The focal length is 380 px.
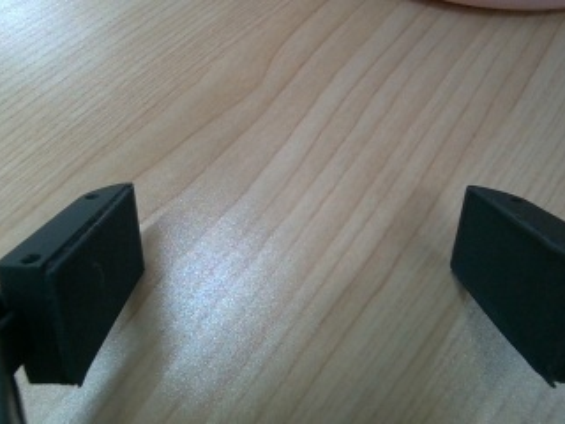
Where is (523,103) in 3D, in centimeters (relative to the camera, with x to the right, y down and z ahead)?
(8.3, -3.7, 13.3)

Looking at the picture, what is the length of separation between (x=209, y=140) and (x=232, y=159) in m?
0.010

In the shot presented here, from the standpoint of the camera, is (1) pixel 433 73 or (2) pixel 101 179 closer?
(2) pixel 101 179

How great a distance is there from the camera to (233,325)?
0.098 meters

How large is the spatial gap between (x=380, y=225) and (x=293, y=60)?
0.221ft

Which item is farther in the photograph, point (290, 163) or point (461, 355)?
point (290, 163)

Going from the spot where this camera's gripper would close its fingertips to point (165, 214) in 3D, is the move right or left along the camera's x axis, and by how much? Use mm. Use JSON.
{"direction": "left", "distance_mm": 41}

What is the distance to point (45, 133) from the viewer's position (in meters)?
0.120

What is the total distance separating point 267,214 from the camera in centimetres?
11.2

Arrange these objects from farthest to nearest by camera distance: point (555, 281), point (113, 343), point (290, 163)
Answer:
1. point (290, 163)
2. point (113, 343)
3. point (555, 281)

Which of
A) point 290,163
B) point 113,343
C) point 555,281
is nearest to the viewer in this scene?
point 555,281

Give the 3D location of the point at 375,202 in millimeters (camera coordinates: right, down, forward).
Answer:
(27, -3, 115)

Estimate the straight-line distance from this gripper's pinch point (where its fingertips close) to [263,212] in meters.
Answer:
0.013

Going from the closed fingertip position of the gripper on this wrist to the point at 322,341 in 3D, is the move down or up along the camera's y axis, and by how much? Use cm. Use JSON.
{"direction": "down", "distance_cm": 3.1}

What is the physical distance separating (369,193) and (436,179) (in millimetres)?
22

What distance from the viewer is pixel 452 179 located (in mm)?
119

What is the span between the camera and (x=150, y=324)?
9.8 cm

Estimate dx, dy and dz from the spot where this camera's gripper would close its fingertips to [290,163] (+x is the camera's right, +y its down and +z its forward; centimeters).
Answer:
(-0.5, -1.7, 0.7)

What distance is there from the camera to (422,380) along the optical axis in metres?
0.095

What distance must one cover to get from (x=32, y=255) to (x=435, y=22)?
0.154 meters

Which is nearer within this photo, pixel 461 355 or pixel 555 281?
pixel 555 281

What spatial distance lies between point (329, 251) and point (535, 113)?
0.088 m

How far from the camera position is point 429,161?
12.1 cm

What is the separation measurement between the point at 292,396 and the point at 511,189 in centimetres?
8.9

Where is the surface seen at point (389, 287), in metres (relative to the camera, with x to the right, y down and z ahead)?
(0.029, 0.020, 0.104)

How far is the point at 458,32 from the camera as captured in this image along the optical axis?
0.146 m

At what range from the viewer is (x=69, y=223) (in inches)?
2.81
